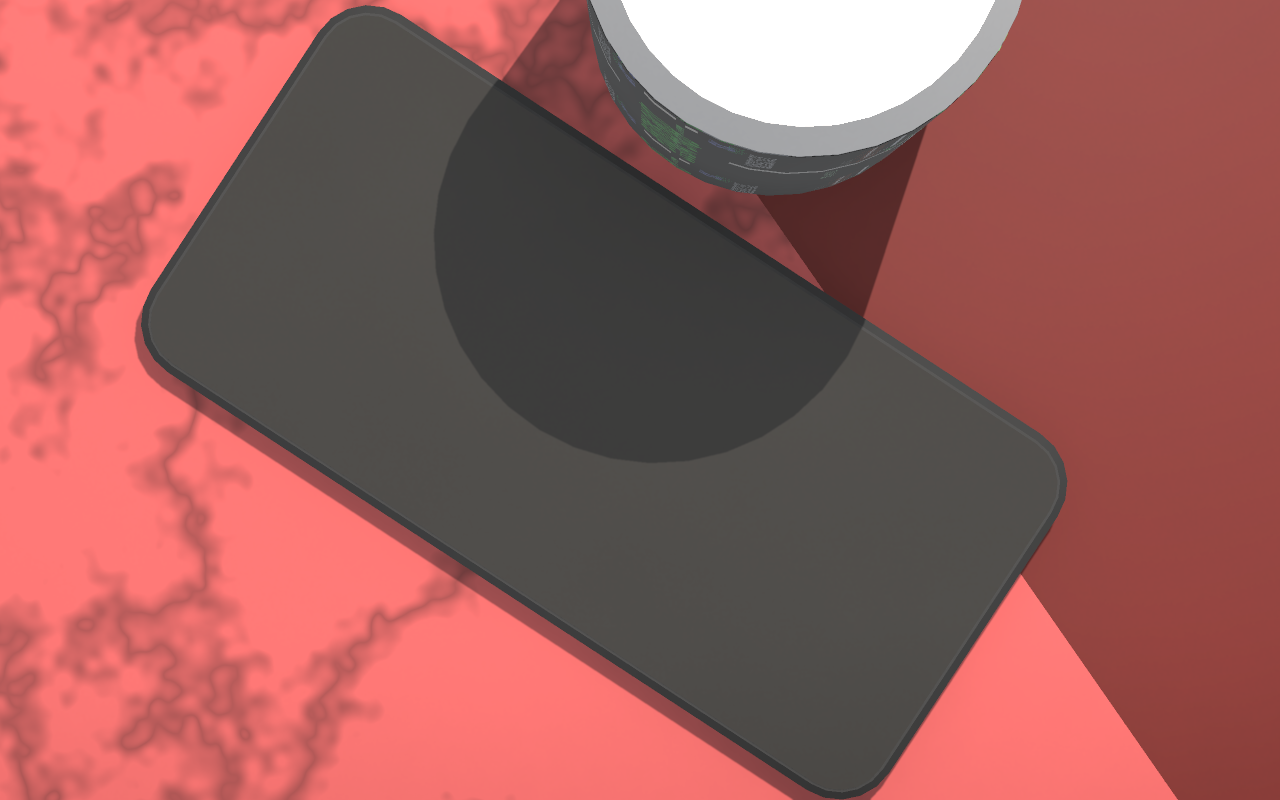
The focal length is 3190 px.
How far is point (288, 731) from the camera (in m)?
0.582
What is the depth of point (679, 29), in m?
0.458
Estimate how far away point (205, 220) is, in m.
0.573
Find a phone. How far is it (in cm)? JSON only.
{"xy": [603, 402], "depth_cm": 57.3}
